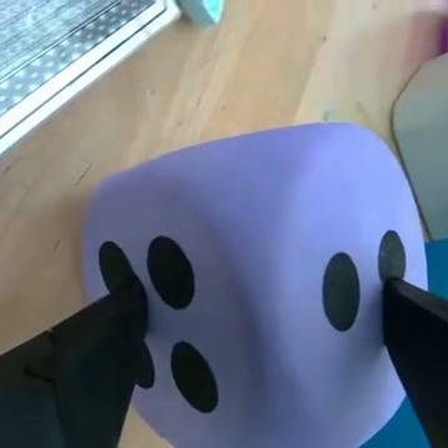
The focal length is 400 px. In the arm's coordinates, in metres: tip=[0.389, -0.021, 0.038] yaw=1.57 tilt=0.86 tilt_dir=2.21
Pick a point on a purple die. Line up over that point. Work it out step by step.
Purple die: pixel (256, 274)
Going straight down, the gripper lands at: (262, 293)
Offset right in the picture ≈ -0.026 m
Offset up in the picture ≈ 0.005 m
Picture right, in the arm's axes = (cos(yaw), sin(yaw)) = (cos(1.57), sin(1.57)) = (0.001, 1.000)
Picture up, in the arm's axes = (-sin(yaw), cos(yaw)) = (-1.000, 0.001)
Move = offset right × picture right + offset up × picture up = -0.026 × (0.001, 1.000) + 0.005 × (-1.000, 0.001) = (-0.005, -0.026) m
New position = tip + move = (0.389, -0.021) + (-0.005, -0.026) = (0.384, -0.047) m
Length of the move = √((-0.005)² + (-0.026)²) = 0.026 m
Lined up before the move (within 0.02 m)? 0.026 ≥ 0.02, so no
